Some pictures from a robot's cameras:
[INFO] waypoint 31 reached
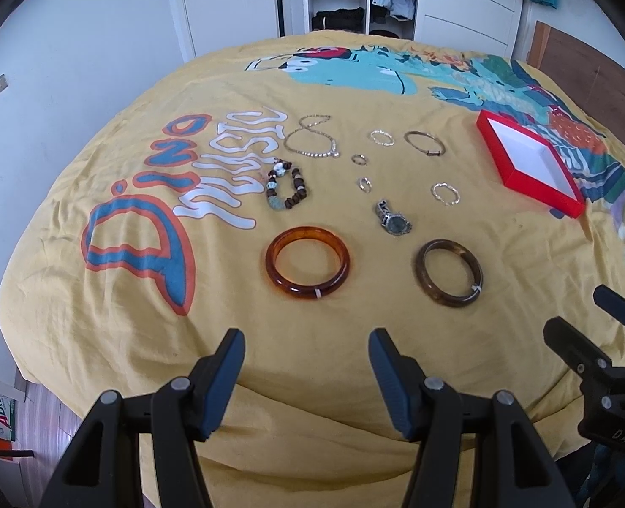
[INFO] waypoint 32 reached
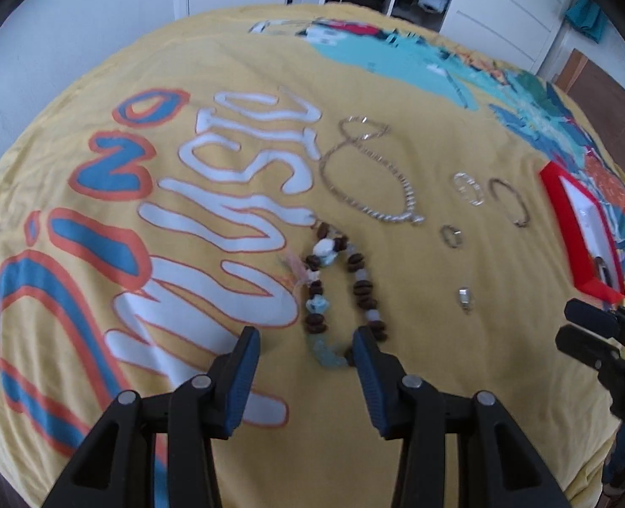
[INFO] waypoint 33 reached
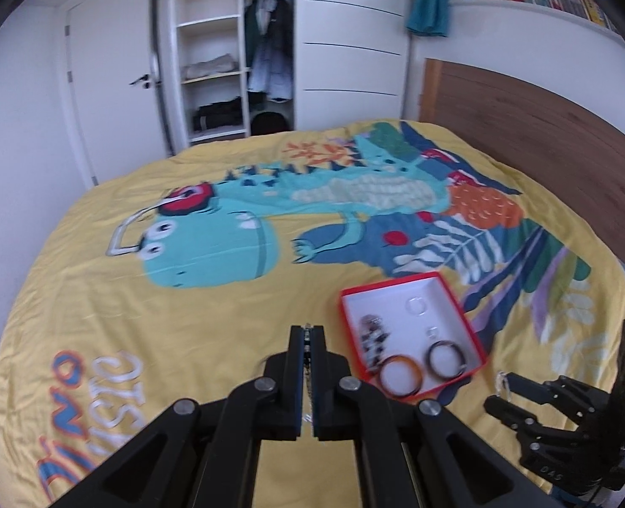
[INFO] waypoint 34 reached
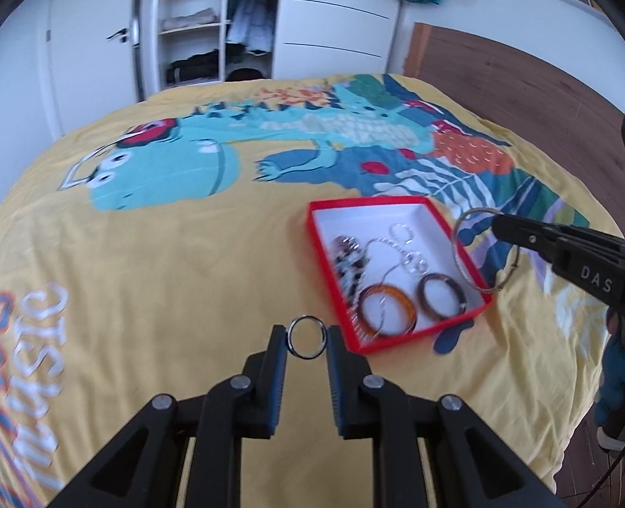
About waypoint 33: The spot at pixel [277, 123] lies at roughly 175 centimetres from the camera.
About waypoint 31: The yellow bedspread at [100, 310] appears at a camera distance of 21 centimetres.
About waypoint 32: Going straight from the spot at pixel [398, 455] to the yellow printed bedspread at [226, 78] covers 38 centimetres.
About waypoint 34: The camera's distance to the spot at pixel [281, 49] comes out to 110 centimetres.
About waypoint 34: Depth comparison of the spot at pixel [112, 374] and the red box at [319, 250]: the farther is the red box at [319, 250].
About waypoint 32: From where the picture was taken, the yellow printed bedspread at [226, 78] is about 25 centimetres away.
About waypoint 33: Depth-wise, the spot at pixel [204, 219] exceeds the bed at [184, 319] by 22 centimetres.
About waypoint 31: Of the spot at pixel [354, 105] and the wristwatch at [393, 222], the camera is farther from the spot at pixel [354, 105].
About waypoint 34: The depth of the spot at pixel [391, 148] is 58 centimetres.
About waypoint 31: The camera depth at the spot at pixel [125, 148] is 40 centimetres.
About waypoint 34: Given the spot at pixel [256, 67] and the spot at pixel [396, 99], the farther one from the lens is the spot at pixel [256, 67].
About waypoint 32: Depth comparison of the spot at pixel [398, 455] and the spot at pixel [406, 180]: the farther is the spot at pixel [406, 180].
